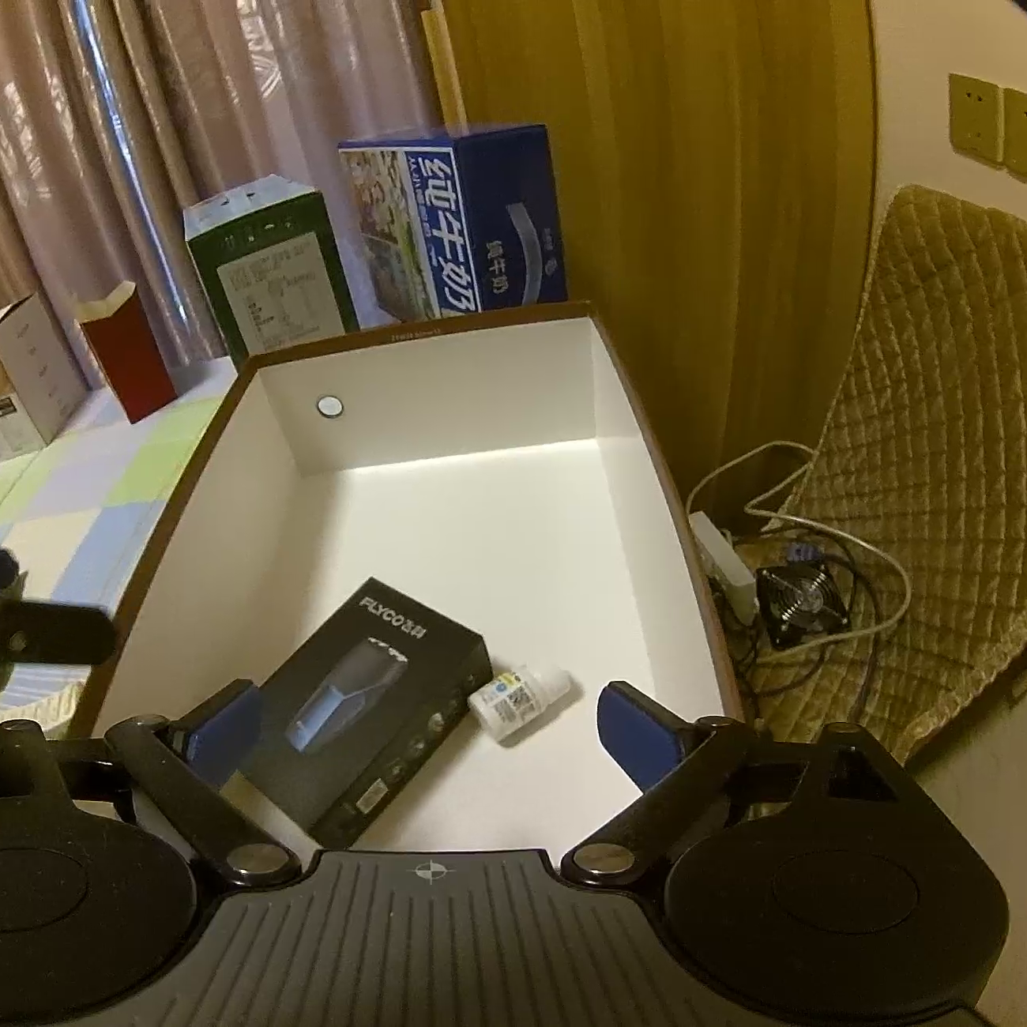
Question: At the same distance, could all of the small white bottle seen at (517, 697) be captured in a frame sized to just contain the black shaver box seen at (359, 708)?
Answer: yes

Question: Is it a mistake to think the small white bottle seen at (517, 697) is larger in real life than the black shaver box seen at (359, 708)?
Answer: yes

